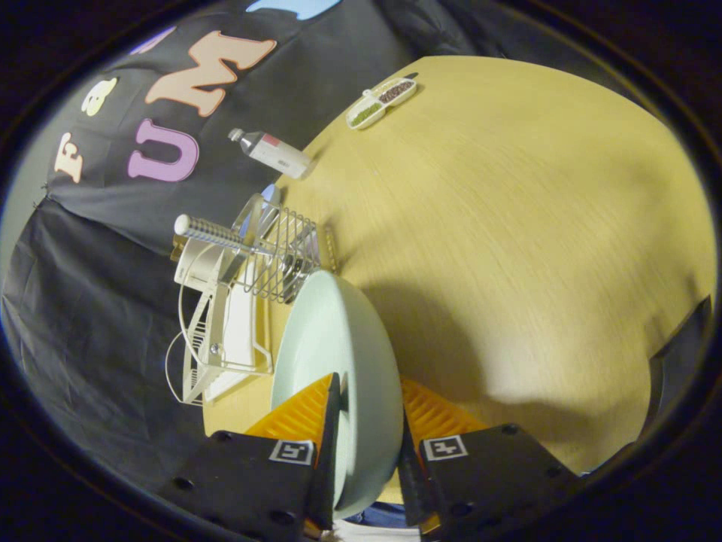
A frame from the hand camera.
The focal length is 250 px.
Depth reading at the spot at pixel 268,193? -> 54.8 cm.
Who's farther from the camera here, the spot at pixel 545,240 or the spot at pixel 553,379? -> The spot at pixel 545,240.
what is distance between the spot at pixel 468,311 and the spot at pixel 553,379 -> 6.7 cm.
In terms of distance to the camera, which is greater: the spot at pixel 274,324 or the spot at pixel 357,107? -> The spot at pixel 357,107.
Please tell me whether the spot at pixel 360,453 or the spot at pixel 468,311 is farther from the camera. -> The spot at pixel 468,311.
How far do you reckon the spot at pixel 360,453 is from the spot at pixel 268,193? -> 61.0 cm.
